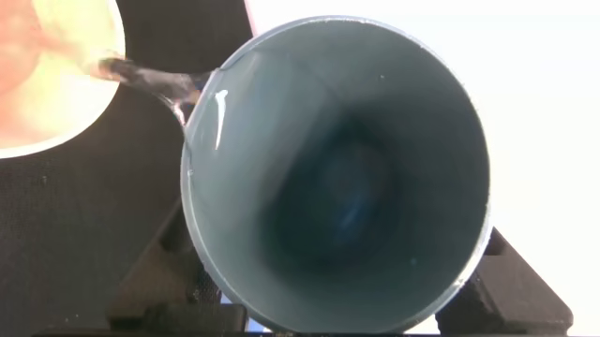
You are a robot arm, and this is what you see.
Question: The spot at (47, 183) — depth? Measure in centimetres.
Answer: Approximately 20.1 centimetres.

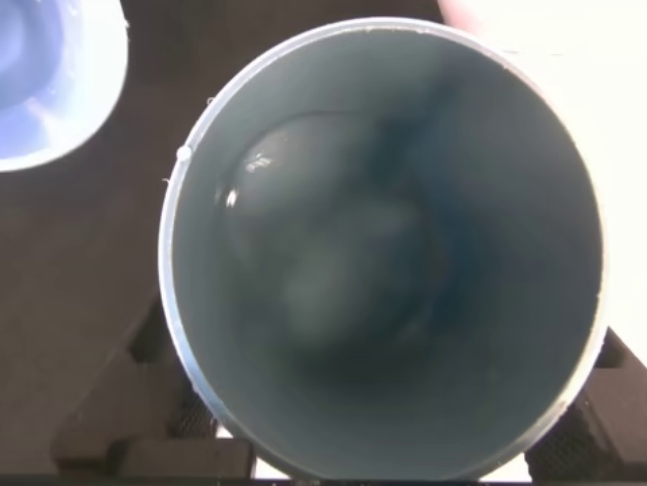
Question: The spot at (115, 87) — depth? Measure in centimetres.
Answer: Approximately 14.3 centimetres.

